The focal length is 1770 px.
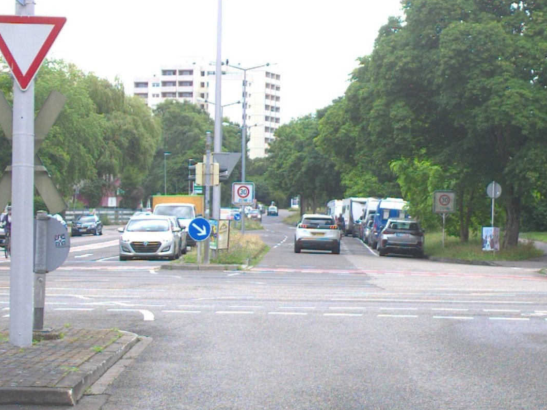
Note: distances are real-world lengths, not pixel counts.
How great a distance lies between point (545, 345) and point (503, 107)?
1838 inches

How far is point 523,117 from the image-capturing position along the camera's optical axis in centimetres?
6377

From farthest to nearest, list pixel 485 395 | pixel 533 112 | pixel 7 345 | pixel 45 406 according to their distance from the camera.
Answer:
1. pixel 533 112
2. pixel 7 345
3. pixel 485 395
4. pixel 45 406

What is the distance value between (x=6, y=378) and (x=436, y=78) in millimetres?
53471

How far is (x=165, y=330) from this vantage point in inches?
789

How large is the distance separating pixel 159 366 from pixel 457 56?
49.9 m

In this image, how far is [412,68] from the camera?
66805 millimetres

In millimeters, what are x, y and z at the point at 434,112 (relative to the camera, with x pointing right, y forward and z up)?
(6339, 69589, 3611)

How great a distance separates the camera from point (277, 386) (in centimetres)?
1491

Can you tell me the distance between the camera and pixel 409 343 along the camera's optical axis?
18.5 m

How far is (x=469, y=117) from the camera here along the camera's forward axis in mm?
70100

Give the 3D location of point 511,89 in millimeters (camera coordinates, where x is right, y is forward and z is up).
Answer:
(8629, 64218, 4135)

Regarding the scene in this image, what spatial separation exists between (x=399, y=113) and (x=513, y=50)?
5392mm

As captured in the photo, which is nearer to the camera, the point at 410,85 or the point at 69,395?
the point at 69,395

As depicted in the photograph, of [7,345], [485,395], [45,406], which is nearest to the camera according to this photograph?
[45,406]

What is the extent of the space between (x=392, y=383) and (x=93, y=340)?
422 centimetres

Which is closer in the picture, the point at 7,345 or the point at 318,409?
the point at 318,409

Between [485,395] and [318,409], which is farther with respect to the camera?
[485,395]

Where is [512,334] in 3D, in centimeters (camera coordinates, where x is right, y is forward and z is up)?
(268, 1980, -144)

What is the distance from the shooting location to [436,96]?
70.6m

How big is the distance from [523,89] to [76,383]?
51.0 m

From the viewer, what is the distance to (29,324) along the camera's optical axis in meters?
20.6

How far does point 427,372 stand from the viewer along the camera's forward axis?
1606 centimetres
